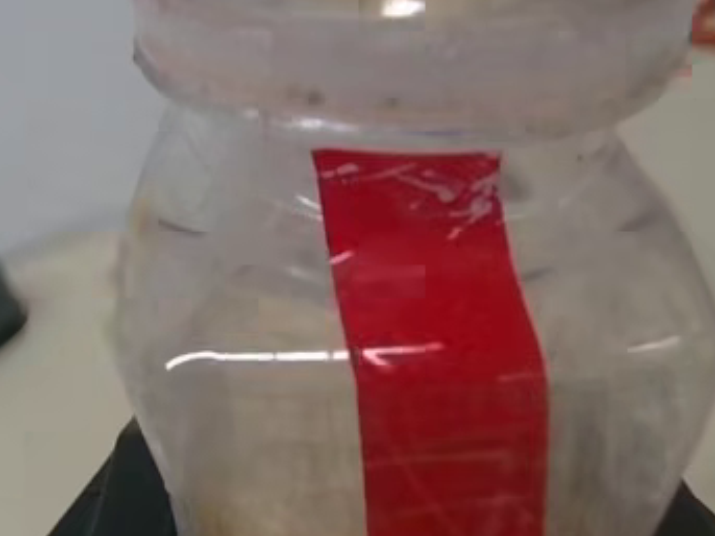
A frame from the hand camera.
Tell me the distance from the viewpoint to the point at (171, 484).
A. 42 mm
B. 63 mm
B
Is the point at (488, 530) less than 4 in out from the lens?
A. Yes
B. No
A
